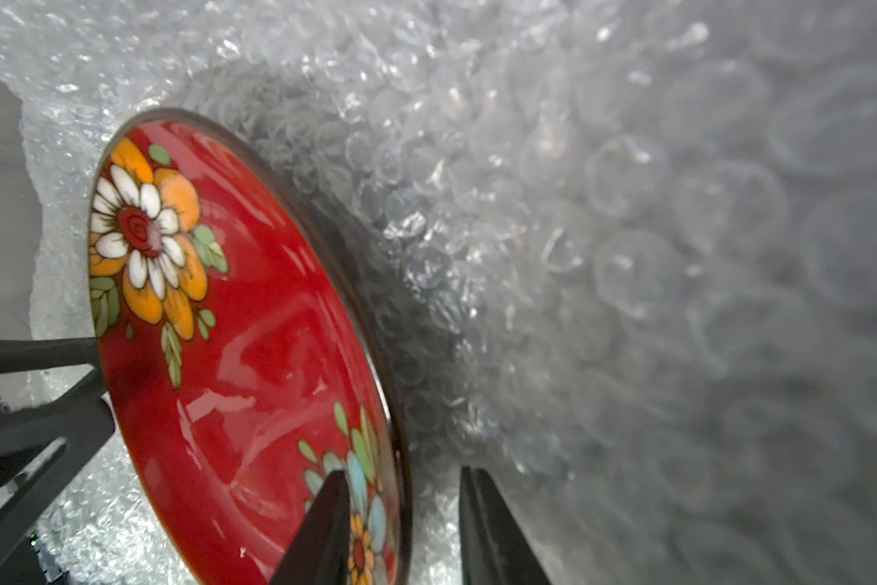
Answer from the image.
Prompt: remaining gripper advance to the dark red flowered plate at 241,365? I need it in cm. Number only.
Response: 4.6

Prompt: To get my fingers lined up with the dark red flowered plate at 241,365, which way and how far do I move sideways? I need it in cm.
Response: 6.0 left

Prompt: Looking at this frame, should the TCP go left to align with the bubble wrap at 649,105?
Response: no

